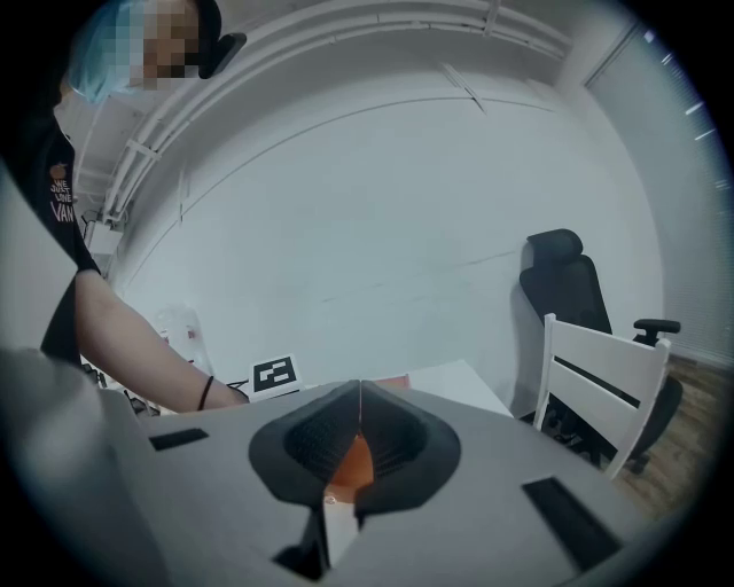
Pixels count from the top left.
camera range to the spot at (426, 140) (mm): 725
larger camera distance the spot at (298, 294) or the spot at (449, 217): spot at (298, 294)
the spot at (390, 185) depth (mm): 766
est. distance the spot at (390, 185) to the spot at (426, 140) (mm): 356
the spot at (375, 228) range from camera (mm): 786
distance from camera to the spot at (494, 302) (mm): 717
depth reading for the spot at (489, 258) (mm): 713
